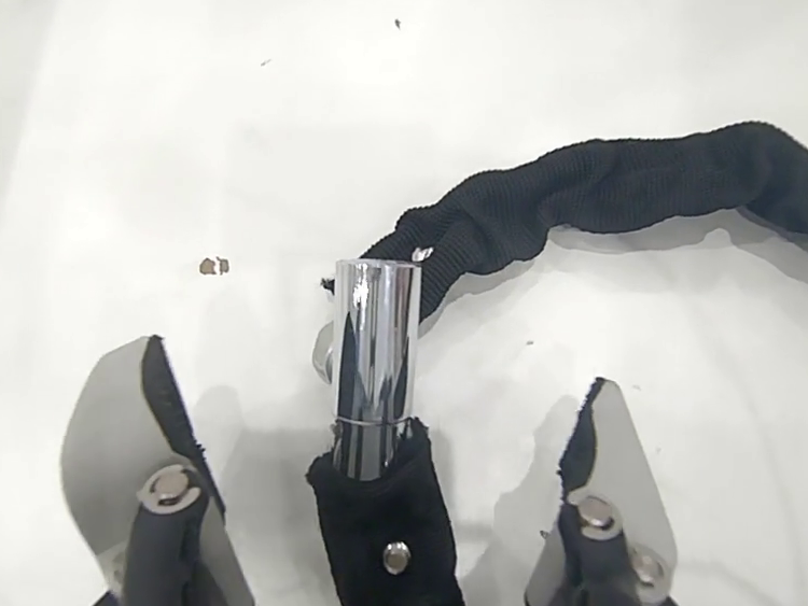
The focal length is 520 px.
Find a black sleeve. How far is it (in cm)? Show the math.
Pixel: (401, 586)
Endpoints: (335, 586), (455, 553)
Apparent size = sqrt((455 - 335)**2 + (586 - 553)**2) = 124 px
True size ~ 2.8 cm
Distance = focal length * true size / apparent size = 520 * 2.8 / 124 = 11.7 cm
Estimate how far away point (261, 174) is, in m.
0.17
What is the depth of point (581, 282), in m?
0.15
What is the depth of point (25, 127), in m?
0.18
